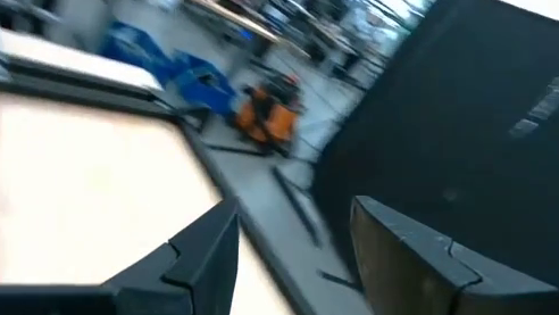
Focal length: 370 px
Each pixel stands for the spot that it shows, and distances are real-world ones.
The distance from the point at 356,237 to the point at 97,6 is 3.6m.
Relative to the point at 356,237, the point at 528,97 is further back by 1.7m.
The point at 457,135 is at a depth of 2.0m.
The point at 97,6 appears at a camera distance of 3.1m.
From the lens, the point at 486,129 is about 1.9m away.
